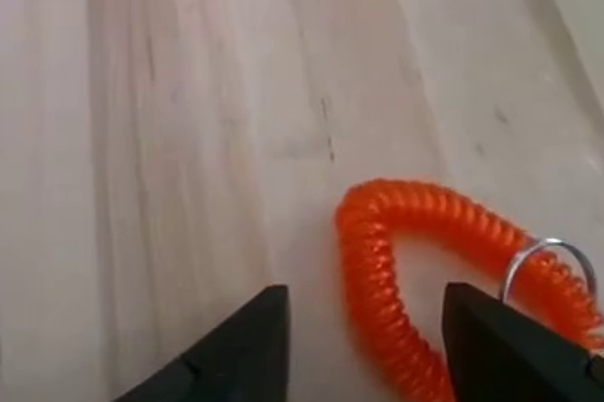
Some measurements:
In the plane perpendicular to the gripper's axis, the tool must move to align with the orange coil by 0cm right and 2cm up.
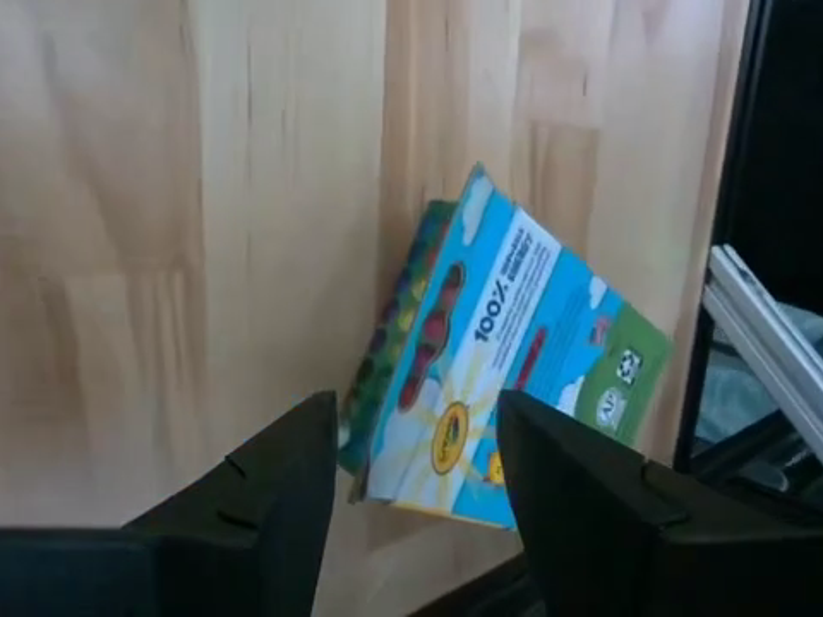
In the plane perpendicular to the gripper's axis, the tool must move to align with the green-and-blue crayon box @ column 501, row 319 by 2cm right and 1cm up.
